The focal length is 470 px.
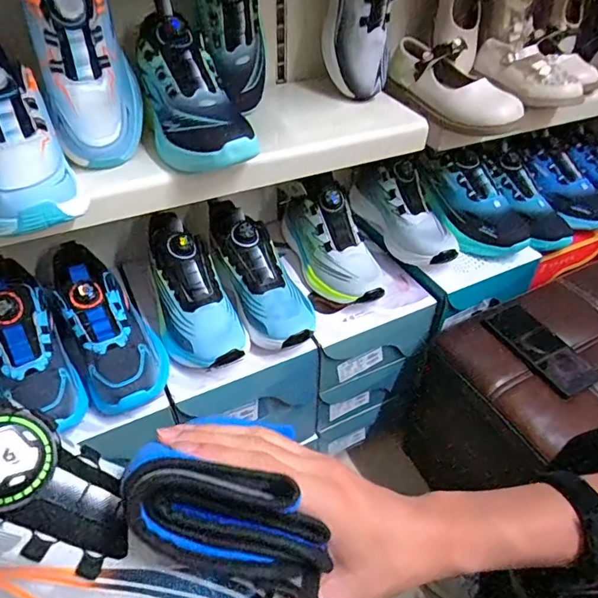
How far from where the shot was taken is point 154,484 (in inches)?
8.89

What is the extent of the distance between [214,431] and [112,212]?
32.6 centimetres

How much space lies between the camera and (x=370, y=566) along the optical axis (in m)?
0.270

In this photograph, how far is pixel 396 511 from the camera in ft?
0.955

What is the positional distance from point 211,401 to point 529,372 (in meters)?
0.491

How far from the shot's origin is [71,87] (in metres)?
0.464

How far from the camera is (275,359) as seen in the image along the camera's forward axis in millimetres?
637

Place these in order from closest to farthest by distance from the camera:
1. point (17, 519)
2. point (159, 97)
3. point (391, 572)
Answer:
point (17, 519), point (391, 572), point (159, 97)

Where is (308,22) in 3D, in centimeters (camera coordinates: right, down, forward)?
(1.4, -38.6, 66.0)

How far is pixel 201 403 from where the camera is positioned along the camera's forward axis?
2.564 ft

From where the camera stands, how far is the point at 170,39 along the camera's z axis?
0.493m

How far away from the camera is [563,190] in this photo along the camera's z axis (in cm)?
85.1

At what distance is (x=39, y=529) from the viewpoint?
221 mm

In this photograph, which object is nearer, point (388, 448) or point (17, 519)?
point (17, 519)

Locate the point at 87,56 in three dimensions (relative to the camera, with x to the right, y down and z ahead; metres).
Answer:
(-0.206, -0.236, 0.459)

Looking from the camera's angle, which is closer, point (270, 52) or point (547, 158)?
point (270, 52)

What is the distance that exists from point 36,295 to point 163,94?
290mm

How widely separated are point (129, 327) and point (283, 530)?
417mm

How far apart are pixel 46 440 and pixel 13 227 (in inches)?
9.17

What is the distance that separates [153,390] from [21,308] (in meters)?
0.183

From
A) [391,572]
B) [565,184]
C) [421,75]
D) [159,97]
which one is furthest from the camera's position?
[565,184]

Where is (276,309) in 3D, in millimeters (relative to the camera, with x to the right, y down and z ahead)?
(-30, 14, 617)

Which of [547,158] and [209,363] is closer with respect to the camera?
[209,363]
